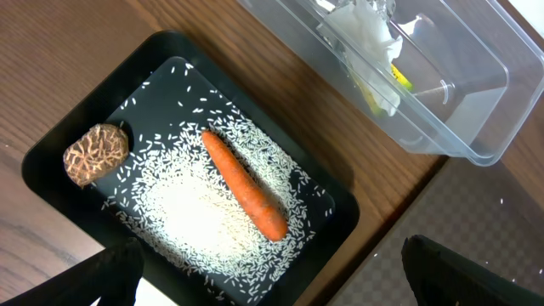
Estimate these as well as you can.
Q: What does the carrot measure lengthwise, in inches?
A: 5.4 inches
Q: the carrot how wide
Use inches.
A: 0.9 inches
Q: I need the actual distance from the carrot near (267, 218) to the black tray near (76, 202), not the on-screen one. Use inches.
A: 7.3 inches
